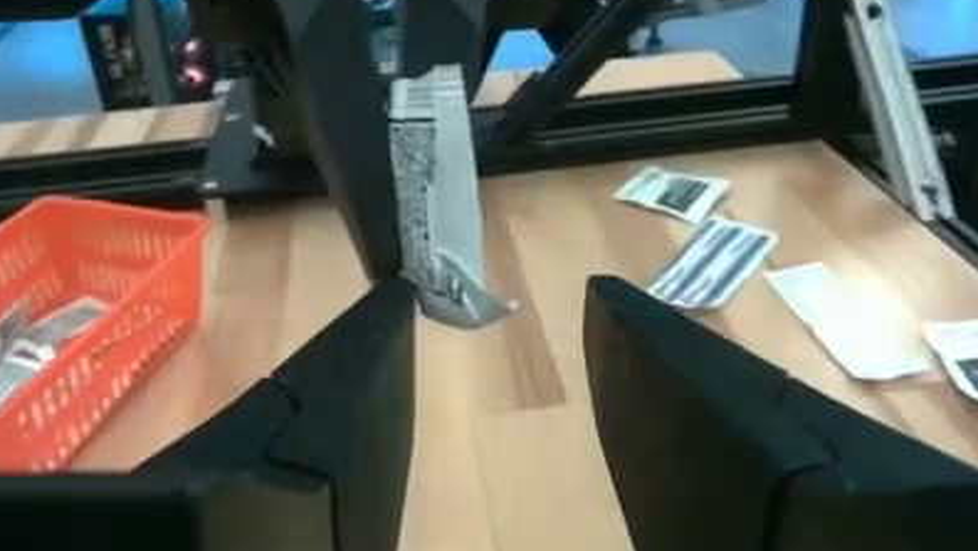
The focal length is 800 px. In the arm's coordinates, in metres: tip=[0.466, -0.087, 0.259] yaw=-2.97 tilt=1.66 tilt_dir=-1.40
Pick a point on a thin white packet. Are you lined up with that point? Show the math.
Thin white packet: at (853, 329)
Going straight down, the gripper lands at: (506, 317)
Gap right in the picture ≈ 0.181 m
Gap up in the picture ≈ 0.260 m
Picture right, in the arm's axes = (cos(yaw), sin(yaw)) = (cos(-2.97), sin(-2.97)) = (-0.985, -0.171)
Picture up, in the arm's axes = (-sin(yaw), cos(yaw)) = (0.171, -0.985)
Move = gap right × picture right + gap up × picture up = 0.181 × (-0.985, -0.171) + 0.260 × (0.171, -0.985) = (-0.134, -0.287) m
Target = tip + move = (0.466, -0.087) + (-0.134, -0.287) = (0.332, -0.374) m
Distance to move = √((-0.134)² + (-0.287)²) = 0.317 m
Lined up (within 0.02 m)? 0.317 ≥ 0.02, so no
